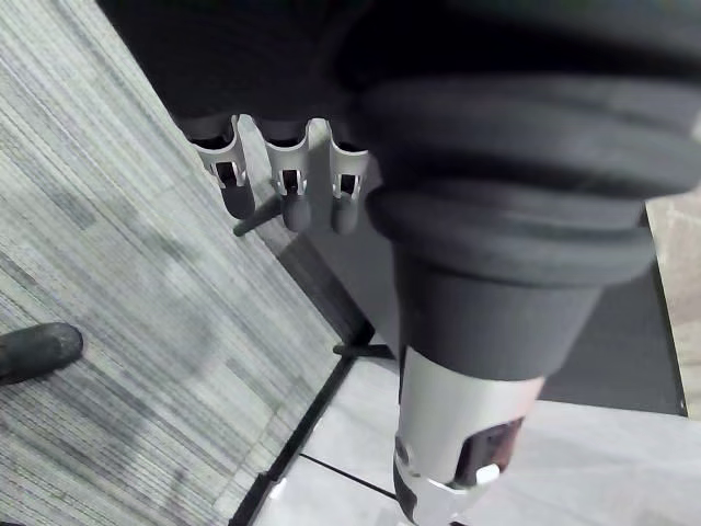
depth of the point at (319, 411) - 0.77 meters
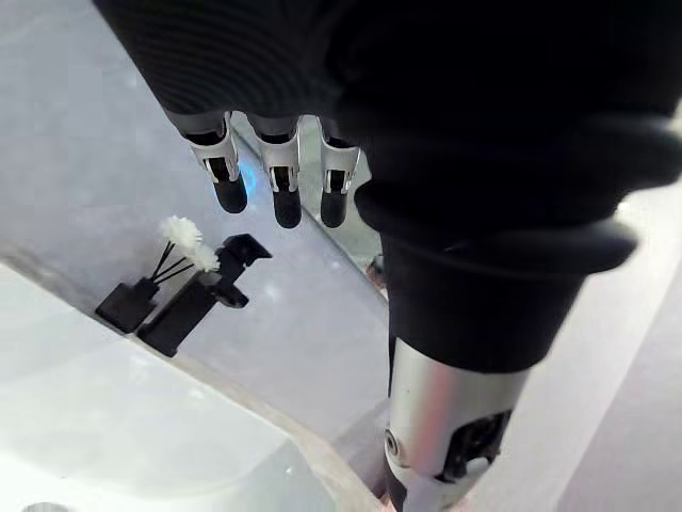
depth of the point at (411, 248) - 0.06 meters
